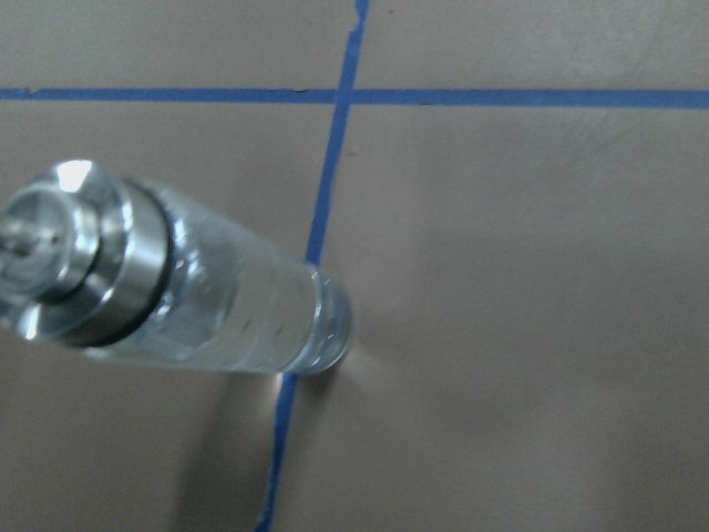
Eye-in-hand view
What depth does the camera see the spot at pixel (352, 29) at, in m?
Approximately 0.327 m.

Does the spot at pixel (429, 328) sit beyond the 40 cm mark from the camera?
No.

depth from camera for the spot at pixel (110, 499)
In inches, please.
Approximately 12.2 in.

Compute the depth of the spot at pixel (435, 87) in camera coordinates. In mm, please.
Approximately 302 mm.

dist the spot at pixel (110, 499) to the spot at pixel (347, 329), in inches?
Approximately 7.1 in.

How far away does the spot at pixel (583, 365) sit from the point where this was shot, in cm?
Approximately 24.9 cm.

